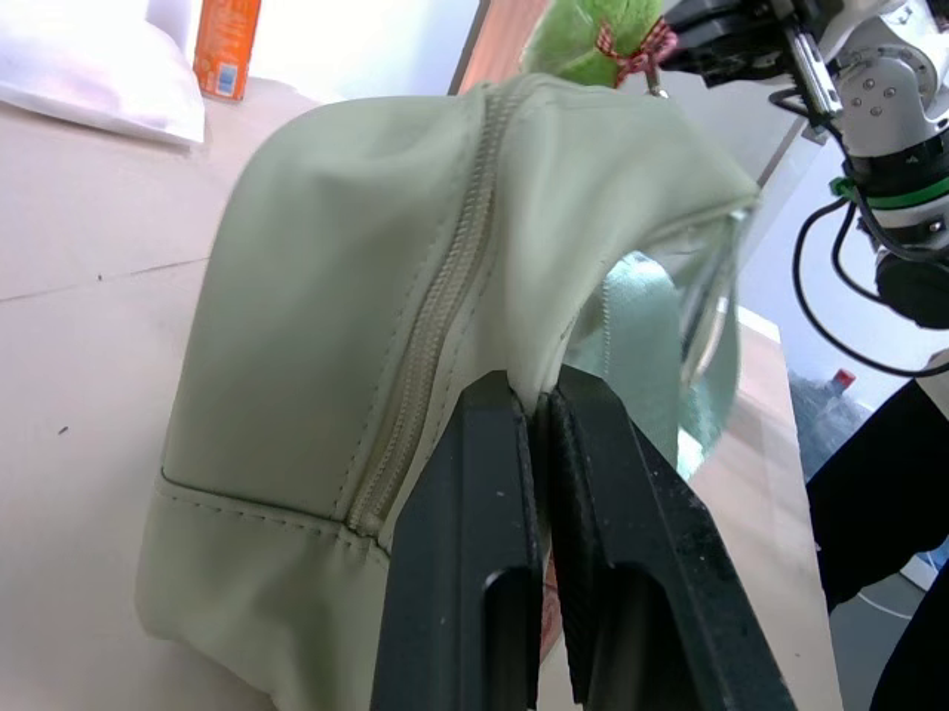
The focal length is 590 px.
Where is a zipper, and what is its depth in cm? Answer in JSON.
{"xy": [390, 462], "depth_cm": 11.2}
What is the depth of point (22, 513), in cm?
18.0
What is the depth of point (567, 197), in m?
0.105
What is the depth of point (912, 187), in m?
0.336
